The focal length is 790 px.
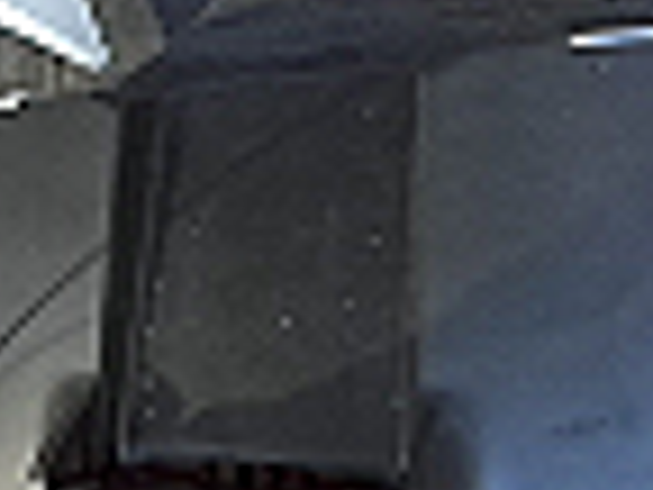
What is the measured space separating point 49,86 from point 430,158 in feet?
1.718

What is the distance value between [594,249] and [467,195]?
0.070 m

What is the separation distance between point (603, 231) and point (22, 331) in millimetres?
348

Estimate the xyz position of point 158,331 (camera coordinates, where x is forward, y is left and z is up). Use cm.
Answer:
(49.7, 10.8, -5.5)

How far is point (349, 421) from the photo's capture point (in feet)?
1.476

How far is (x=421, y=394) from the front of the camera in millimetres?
418

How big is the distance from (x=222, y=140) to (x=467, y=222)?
0.183 metres

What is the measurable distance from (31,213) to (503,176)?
296 millimetres

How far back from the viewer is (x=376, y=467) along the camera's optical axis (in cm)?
43.9

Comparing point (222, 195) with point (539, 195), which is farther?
point (222, 195)

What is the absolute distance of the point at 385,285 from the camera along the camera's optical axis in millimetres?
467

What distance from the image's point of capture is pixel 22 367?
0.485 meters

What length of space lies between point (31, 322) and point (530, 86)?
329mm

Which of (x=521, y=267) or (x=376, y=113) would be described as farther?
(x=376, y=113)

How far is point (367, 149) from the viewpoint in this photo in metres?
0.497

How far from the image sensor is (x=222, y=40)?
775mm

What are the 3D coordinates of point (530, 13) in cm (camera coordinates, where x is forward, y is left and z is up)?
(70.4, -17.2, 19.7)

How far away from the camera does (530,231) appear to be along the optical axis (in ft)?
1.378

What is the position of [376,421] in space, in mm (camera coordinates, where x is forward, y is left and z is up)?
(446, -28, -100)

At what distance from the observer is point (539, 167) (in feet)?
1.395

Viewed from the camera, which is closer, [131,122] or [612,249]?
[612,249]
